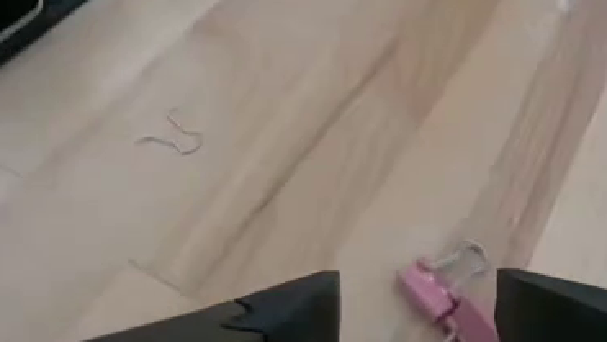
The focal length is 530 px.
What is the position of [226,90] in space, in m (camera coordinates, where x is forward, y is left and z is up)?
(0.182, 0.025, 0.026)

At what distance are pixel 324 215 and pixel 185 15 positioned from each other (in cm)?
10.2

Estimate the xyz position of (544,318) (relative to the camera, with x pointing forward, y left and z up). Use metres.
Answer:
(0.081, -0.039, -0.024)

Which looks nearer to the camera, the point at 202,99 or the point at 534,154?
the point at 534,154

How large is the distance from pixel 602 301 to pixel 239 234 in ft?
0.32

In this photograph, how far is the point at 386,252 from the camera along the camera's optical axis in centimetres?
14.1

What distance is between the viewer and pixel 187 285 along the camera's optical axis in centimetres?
14.1

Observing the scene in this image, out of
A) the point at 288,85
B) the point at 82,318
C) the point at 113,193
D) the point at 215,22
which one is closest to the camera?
the point at 82,318

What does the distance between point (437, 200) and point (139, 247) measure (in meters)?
0.08

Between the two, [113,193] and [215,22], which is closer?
[113,193]

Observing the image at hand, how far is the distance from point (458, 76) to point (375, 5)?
4.6cm

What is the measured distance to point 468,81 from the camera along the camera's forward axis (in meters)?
0.18

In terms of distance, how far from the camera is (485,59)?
0.18 metres

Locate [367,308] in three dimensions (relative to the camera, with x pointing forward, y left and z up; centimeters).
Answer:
(13.3, -1.6, -3.5)

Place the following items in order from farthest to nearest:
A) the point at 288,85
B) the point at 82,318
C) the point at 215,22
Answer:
the point at 215,22 > the point at 288,85 > the point at 82,318

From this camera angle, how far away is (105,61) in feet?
0.64

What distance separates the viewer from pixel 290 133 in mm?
169

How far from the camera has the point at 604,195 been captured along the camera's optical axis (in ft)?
0.48

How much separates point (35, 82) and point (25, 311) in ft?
0.28

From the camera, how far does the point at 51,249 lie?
152mm

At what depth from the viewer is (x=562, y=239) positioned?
138 mm

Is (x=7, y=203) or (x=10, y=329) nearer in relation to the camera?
(x=10, y=329)

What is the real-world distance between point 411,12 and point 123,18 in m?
0.11
